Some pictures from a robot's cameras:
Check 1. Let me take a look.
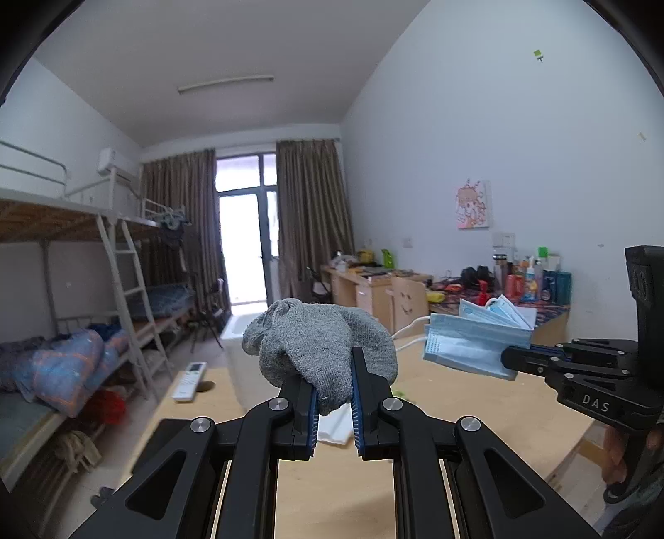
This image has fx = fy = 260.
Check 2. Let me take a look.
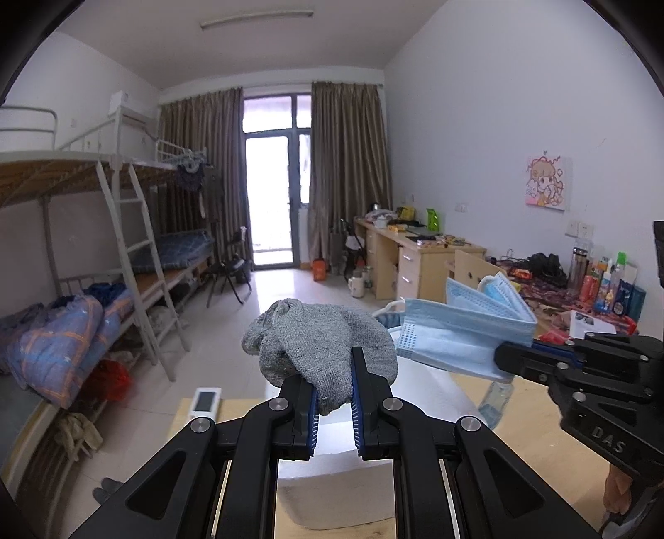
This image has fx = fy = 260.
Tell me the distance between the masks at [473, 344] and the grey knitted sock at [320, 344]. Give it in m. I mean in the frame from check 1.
Just about 0.14 m.
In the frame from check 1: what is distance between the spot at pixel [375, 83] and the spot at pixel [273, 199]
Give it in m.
approx 2.31 m
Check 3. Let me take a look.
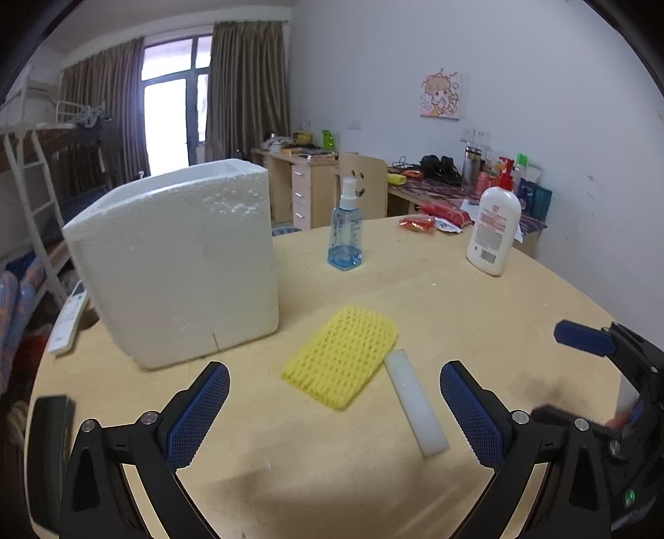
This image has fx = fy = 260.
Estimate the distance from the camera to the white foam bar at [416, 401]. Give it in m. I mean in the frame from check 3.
Somewhere near 0.19 m.
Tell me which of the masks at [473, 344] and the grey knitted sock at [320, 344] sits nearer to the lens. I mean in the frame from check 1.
The grey knitted sock is nearer the lens.
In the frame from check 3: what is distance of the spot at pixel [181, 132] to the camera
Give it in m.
Its depth is about 2.49 m.
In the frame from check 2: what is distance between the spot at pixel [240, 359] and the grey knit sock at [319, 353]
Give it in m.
Somewhere around 1.76 m.
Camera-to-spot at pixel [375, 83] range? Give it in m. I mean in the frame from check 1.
Close to 2.24 m.
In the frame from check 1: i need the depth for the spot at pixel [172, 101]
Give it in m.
2.09 m.
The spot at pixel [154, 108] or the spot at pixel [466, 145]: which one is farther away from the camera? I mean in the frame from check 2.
The spot at pixel [154, 108] lies farther out.
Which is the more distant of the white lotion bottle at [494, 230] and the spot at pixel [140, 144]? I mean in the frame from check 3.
The spot at pixel [140, 144] sits farther back.
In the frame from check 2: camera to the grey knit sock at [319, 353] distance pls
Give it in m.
Around 0.11 m.
